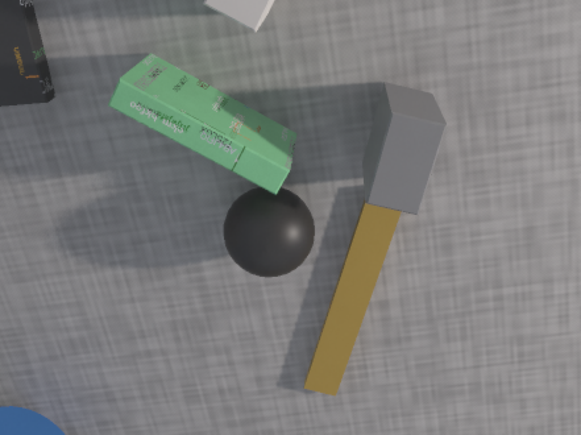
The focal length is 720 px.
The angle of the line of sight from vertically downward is 24 degrees.
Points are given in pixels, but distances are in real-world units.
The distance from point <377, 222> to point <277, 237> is 6 cm.
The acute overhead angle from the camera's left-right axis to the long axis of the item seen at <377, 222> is 75 degrees.
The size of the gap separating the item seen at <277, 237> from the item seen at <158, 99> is 1 cm.
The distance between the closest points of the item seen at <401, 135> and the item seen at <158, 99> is 3 cm.
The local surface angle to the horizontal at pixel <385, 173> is 0 degrees.
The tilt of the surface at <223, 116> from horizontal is 90 degrees.
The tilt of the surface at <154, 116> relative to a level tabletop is 0 degrees.
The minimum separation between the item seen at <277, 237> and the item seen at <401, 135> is 3 cm.
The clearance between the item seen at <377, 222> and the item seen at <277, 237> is 2 cm.
